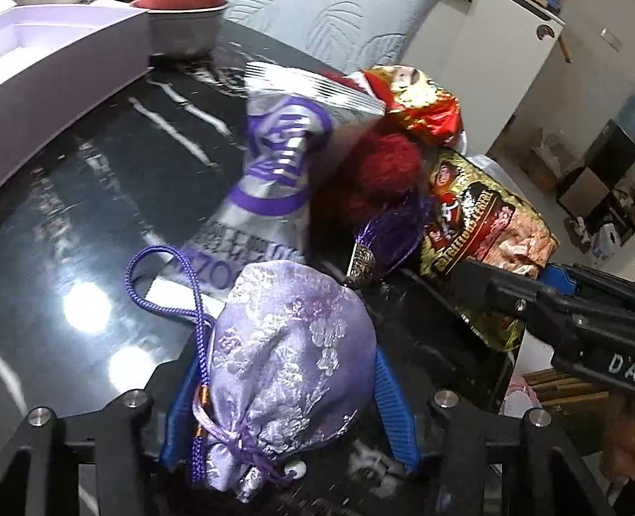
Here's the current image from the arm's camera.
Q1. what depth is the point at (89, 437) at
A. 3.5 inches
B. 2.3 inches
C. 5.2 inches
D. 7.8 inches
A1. B

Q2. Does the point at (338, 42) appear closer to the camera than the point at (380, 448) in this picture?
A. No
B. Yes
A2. A

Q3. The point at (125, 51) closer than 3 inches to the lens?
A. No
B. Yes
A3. A

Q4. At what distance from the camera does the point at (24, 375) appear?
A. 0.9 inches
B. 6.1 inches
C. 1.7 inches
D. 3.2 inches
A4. D

